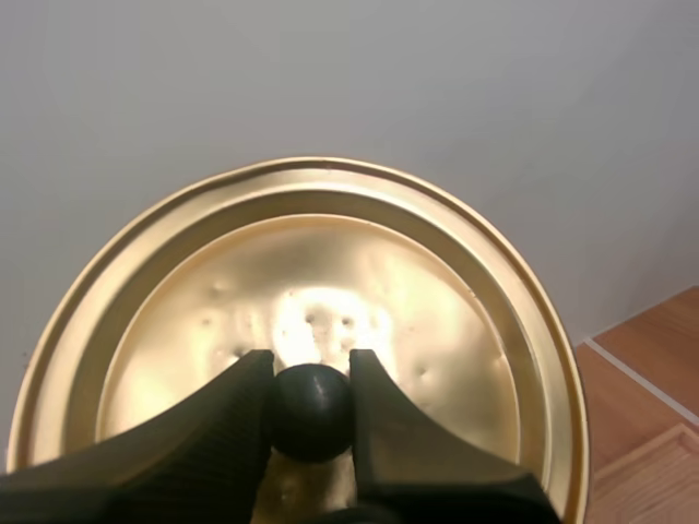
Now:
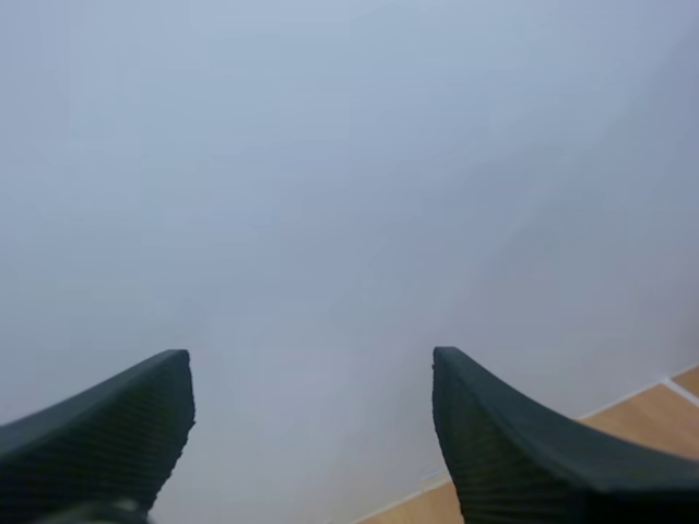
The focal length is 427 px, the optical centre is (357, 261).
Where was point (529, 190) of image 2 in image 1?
[486, 166]
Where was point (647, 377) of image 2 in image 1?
[573, 338]
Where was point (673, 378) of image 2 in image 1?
[594, 337]
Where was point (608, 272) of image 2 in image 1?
[552, 246]
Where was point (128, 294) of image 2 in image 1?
[30, 284]
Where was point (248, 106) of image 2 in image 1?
[172, 62]
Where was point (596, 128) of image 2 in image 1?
[558, 103]
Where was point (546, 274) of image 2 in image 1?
hidden
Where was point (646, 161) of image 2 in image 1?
[599, 138]
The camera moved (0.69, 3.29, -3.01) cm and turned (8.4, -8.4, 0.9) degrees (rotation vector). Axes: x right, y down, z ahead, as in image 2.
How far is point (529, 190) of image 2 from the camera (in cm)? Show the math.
Same point in image 1: (486, 166)
Lens distortion: small
Without the rotation = (486, 166) rotated by (-8.4, 8.4, -0.9) degrees = (553, 224)
Shift in y = 224 - 190 = 34 px
Pixels from centre = 224 - 261 = -37 px
Depth = (focal length * move down - pixels from centre * move ahead) / shift = (427 * 3.29 - (-37) * (-3.01)) / 34 = (1404.83 - 111.37) / 34 = 1293.46 / 34 = 38.0 cm
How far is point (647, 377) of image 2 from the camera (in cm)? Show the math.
Same point in image 1: (573, 338)
Lens distortion: small
Without the rotation = (573, 338) rotated by (-8.4, 8.4, -0.9) degrees = (672, 411)
Shift in y = 411 - 377 = 34 px
Pixels from centre = 411 - 261 = 150 px
Depth = (focal length * move down - pixels from centre * move ahead) / shift = (427 * 3.29 - 150 * (-3.01)) / 34 = (1404.83 - (-451.5)) / 34 = 1856.33 / 34 = 54.6 cm
